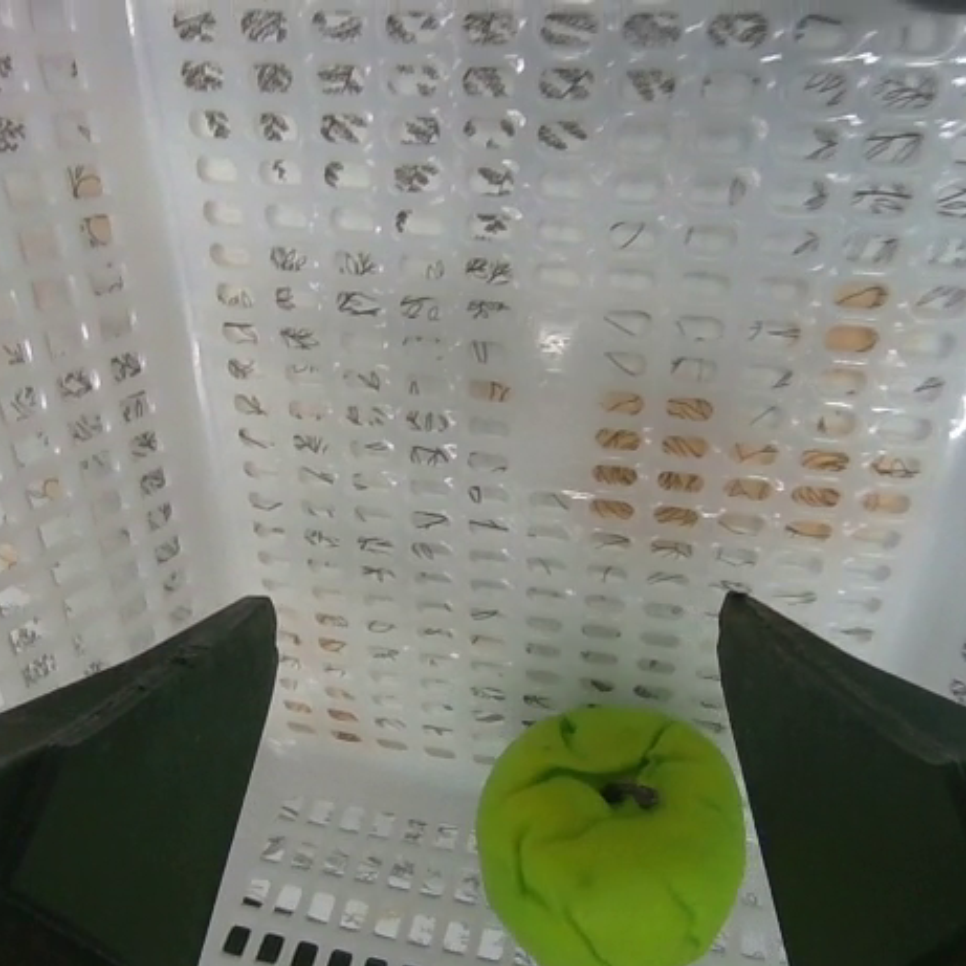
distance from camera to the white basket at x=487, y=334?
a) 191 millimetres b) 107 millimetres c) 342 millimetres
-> a
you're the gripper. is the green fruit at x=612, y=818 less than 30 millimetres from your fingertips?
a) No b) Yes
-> a
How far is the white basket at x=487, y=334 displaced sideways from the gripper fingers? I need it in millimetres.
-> Left 3 millimetres
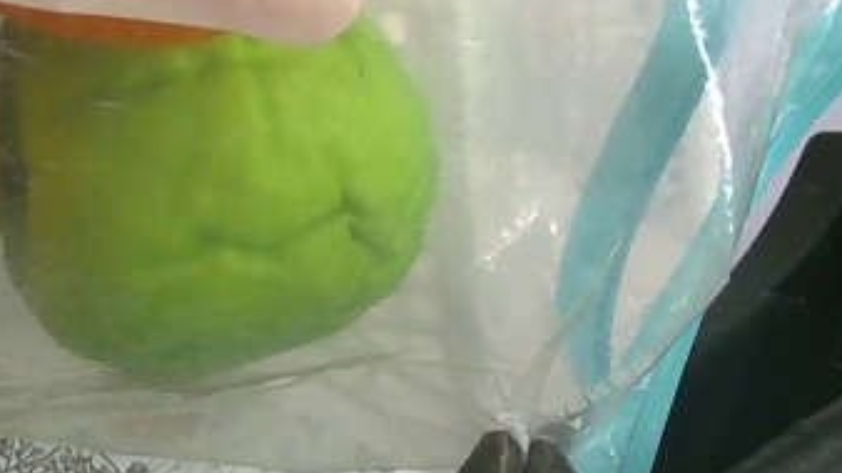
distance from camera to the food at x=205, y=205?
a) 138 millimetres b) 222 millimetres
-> a
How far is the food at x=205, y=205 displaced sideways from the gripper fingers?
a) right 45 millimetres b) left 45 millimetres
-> b
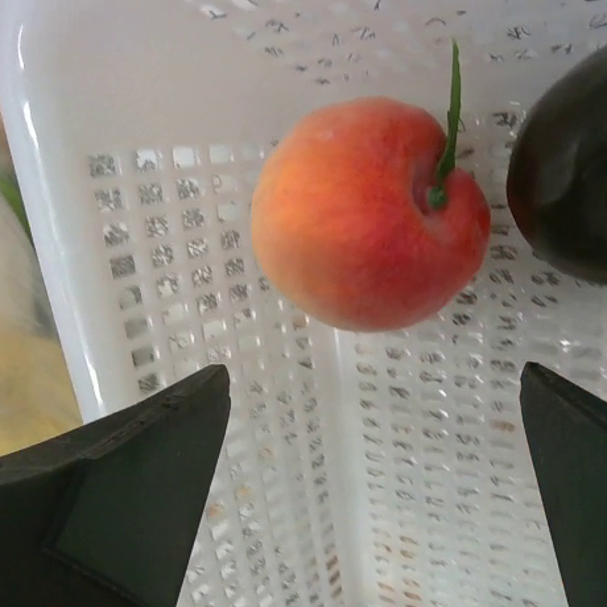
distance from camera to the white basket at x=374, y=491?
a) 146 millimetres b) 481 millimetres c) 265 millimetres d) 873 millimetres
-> c
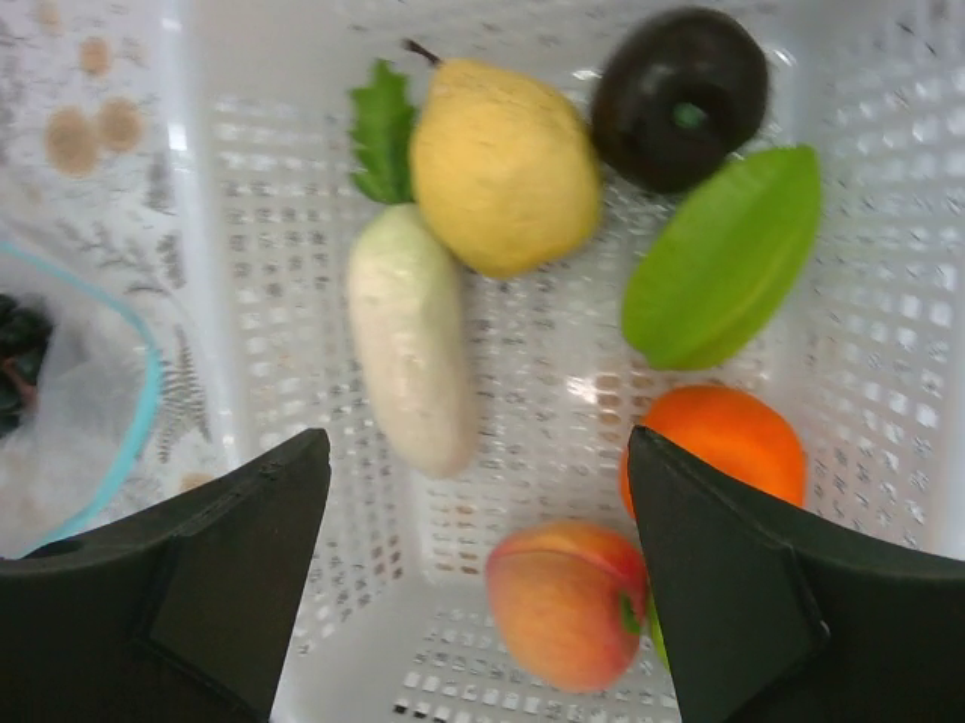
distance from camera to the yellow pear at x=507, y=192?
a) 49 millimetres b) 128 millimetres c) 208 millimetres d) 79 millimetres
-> c
